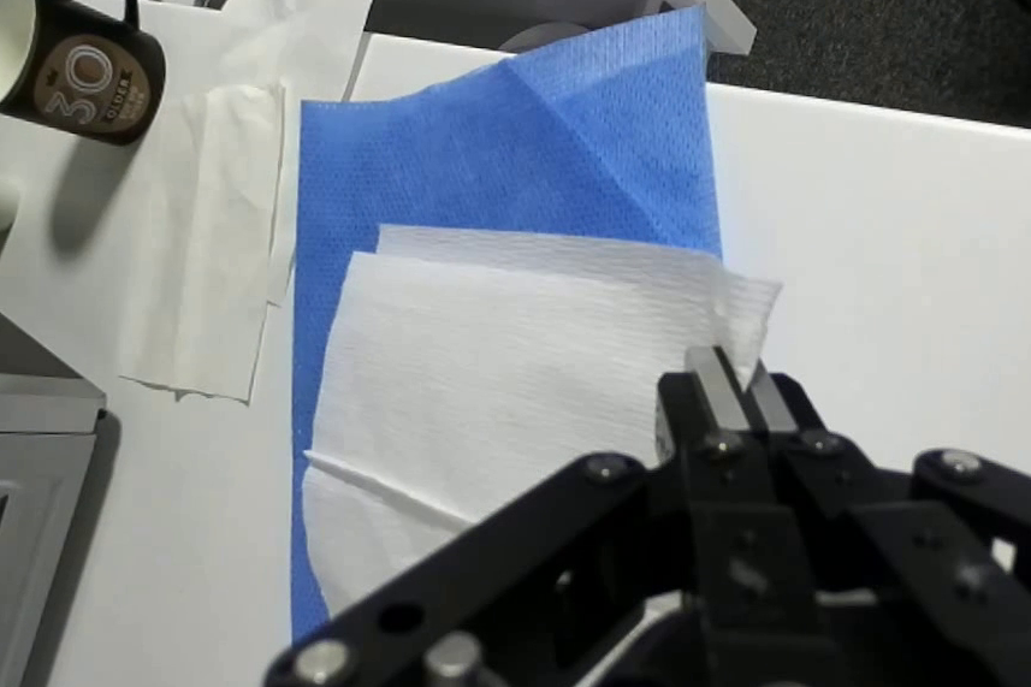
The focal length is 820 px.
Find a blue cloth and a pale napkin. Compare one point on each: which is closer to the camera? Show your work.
Blue cloth: at (551, 144), depth ≈ 36.1 cm
Pale napkin: at (208, 157), depth ≈ 52.0 cm
Compare the depths: 36.1 < 52.0
Closer: blue cloth
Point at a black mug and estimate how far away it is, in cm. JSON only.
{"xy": [64, 60], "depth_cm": 52.6}
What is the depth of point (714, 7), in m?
0.524
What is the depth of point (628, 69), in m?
0.360
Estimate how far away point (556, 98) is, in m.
0.367
